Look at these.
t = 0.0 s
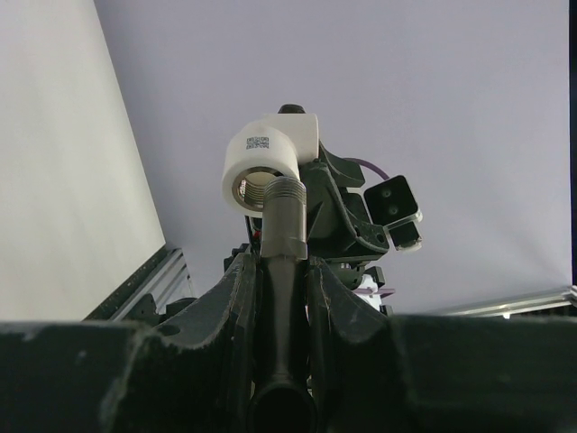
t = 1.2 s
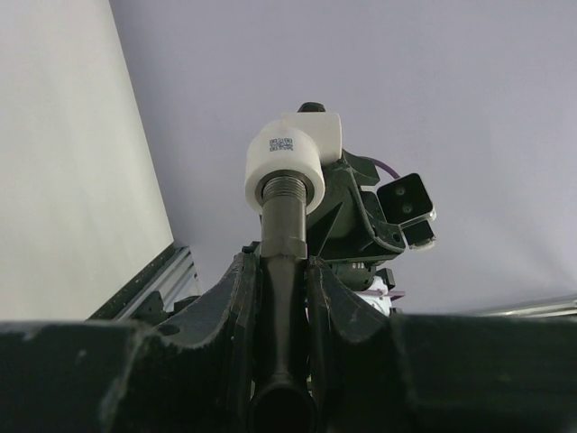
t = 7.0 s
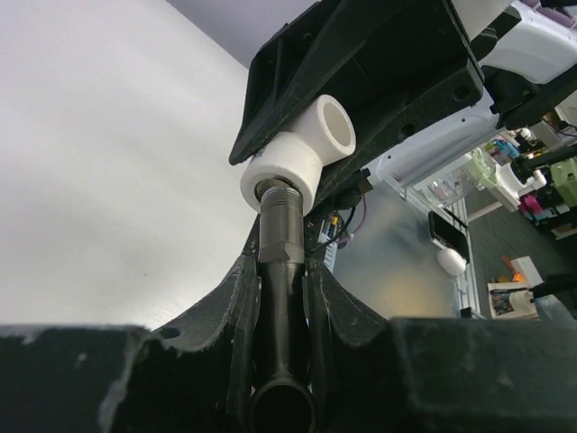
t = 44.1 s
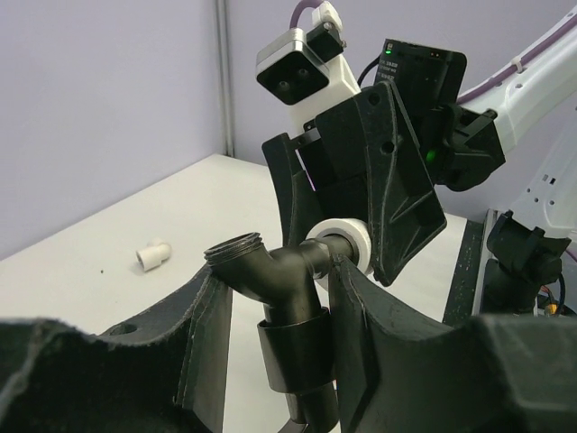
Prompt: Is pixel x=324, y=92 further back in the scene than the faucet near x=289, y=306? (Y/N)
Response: Y

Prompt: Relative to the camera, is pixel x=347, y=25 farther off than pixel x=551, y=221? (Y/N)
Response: Y

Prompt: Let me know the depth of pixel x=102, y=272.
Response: Around 23.1 inches

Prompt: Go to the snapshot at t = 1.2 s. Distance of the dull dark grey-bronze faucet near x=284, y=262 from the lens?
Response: Around 5.3 inches

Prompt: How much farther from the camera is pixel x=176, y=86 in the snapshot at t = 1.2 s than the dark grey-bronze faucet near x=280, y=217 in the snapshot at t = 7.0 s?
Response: 23.6 inches

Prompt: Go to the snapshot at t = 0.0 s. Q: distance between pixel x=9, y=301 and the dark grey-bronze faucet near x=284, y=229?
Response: Around 15.0 inches

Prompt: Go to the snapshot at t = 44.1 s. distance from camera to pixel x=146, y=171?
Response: Around 33.2 inches

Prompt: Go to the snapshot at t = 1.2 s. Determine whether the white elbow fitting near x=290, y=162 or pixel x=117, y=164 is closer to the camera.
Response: The white elbow fitting near x=290, y=162

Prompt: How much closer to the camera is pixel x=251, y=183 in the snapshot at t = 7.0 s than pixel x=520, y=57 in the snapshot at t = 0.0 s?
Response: 21.5 inches

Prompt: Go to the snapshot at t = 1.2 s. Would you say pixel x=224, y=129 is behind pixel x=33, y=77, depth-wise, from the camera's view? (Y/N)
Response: Y

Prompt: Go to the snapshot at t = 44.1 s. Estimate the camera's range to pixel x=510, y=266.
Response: Around 19.3 inches

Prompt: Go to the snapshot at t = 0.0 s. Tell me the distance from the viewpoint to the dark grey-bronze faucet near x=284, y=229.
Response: Around 5.7 inches

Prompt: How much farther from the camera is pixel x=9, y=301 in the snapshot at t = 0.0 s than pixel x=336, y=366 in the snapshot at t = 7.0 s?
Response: 12.2 inches

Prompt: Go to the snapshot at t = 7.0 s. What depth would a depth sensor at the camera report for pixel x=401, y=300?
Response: Around 27.5 inches

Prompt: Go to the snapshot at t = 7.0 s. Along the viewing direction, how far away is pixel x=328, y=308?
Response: Around 3.5 inches

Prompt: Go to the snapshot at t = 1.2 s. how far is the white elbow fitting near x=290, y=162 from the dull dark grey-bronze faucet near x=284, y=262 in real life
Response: Around 2.0 inches

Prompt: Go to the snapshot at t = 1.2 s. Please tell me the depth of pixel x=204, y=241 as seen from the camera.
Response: Around 32.9 inches

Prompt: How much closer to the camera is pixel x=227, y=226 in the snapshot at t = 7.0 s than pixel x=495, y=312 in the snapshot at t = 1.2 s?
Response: 12.8 inches

